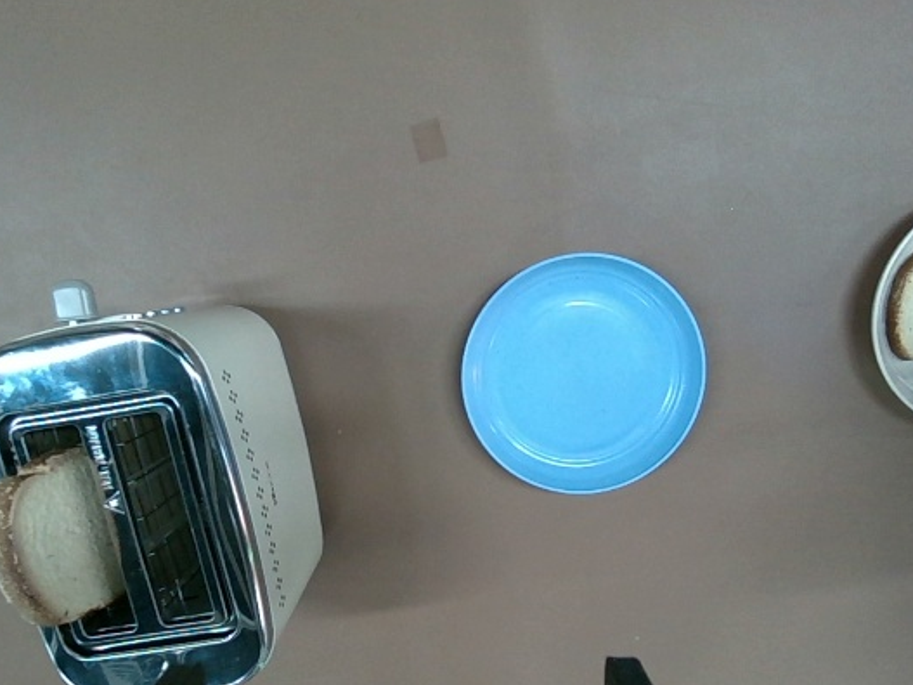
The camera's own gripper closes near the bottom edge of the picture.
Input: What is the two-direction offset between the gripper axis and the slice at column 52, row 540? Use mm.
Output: 225 millimeters left, then 29 millimeters down
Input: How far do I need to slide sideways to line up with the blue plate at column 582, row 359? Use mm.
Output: 118 millimeters right
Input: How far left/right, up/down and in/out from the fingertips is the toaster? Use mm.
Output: 153 millimeters left, then 54 millimeters up, then 236 millimeters forward
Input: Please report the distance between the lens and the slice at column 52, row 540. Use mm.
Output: Roughly 392 millimeters
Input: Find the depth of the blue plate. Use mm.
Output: Roughly 560 millimeters
